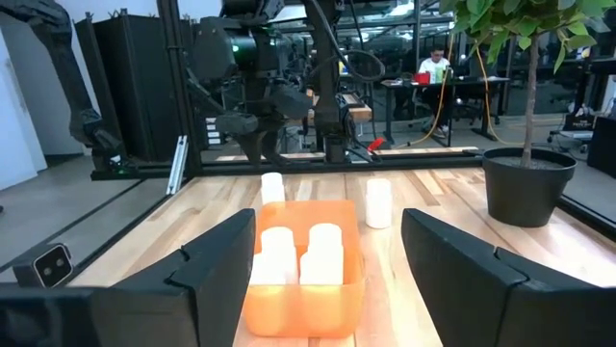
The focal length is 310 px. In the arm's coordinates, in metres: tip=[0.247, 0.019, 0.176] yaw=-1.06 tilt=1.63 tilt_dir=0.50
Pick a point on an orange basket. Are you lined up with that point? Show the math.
Orange basket: pixel (290, 311)
Where the gripper would land if it went straight down: below the image
Error right in the image: about -0.040 m
Error up in the image: about 0.138 m
Image right, in the arm's axes = (cos(yaw), sin(yaw)) = (cos(-1.06), sin(-1.06)) = (0.489, -0.872)
Image up, in the arm's axes = (-sin(yaw), cos(yaw)) = (0.872, 0.489)
Move = error right * image right + error up * image up = -0.040 * (0.489, -0.872) + 0.138 * (0.872, 0.489) = (0.101, 0.102) m
Goal = tip + move = (0.247, 0.019) + (0.101, 0.102) = (0.348, 0.121) m
Distance to move = sqrt(0.101^2 + 0.102^2) = 0.144 m
Lined up (within 0.02 m)? 0.144 >= 0.02, so no
